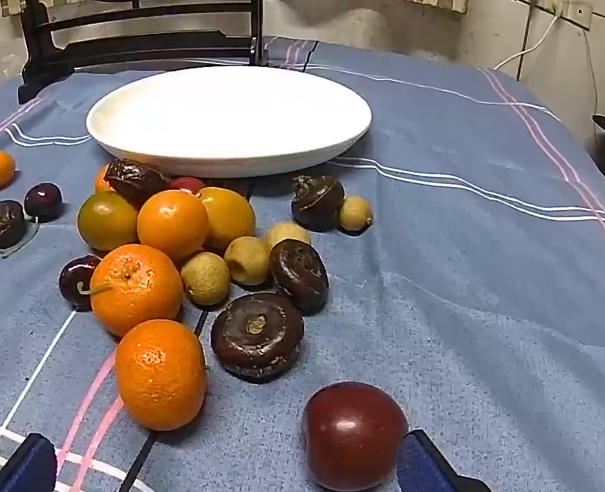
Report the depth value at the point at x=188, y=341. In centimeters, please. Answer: 15.1 cm
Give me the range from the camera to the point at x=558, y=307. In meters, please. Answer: 0.241 m
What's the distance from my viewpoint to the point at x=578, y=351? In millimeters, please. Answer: 211 mm
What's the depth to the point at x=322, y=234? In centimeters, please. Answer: 27.4 cm
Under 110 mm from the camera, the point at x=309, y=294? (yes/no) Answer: no
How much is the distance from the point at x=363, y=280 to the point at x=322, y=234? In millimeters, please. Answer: 47 mm
